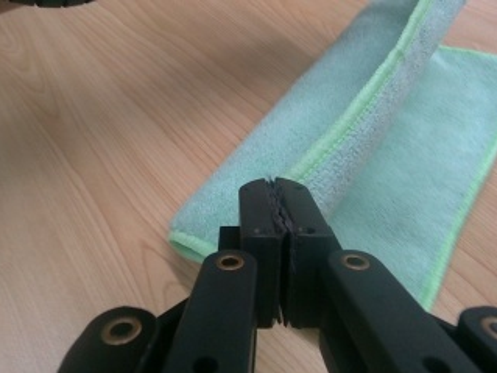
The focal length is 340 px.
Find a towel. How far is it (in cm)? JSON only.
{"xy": [385, 100], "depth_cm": 17.9}
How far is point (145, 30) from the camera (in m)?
0.32
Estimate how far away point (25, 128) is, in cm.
26.2
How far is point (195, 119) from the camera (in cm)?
25.2
